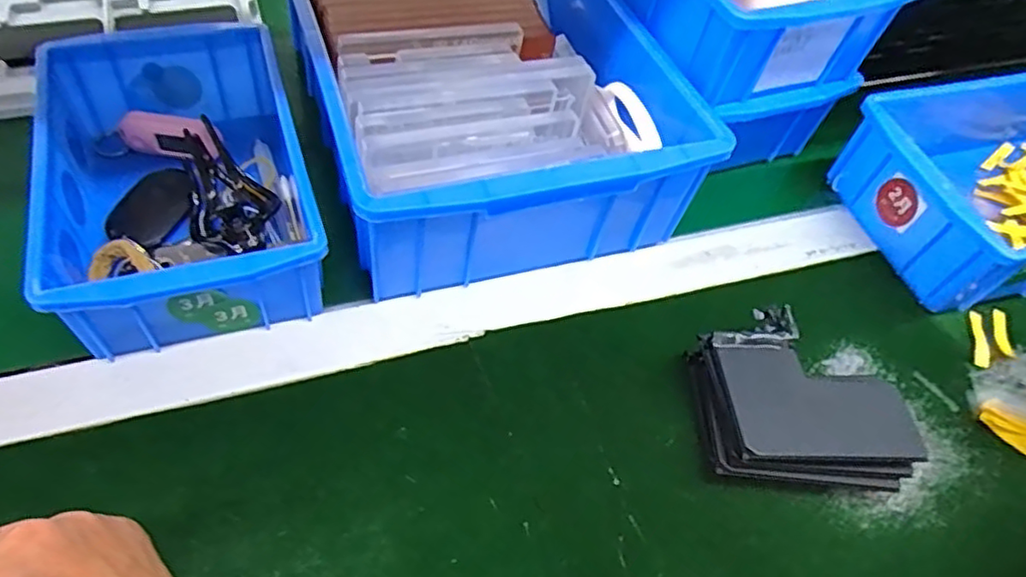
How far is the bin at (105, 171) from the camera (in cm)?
36.2
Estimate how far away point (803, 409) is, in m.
0.309
